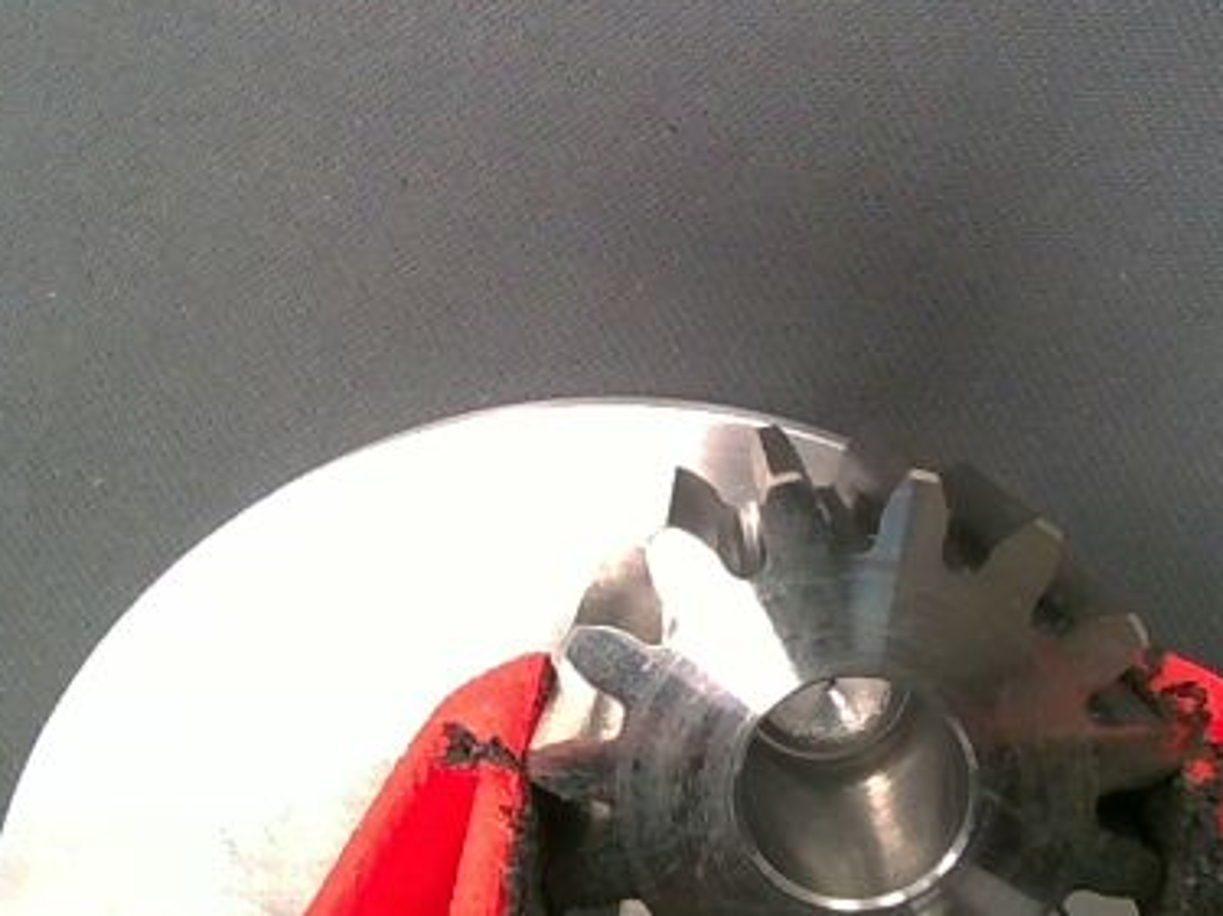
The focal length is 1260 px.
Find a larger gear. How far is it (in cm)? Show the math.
Location: (862, 761)
Edge pixels: (589, 597), (1061, 906)
Apparent span = √((1061 − 589)² + (906 − 597)²) = 564 px
Physical span ≈ 3.6 cm
Distance from the camera = focal length × physical span / apparent span = 1260 × 3.6 / 564 = 8.0 cm
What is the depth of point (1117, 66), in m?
0.133
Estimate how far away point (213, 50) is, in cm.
12.5
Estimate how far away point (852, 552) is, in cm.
7.9
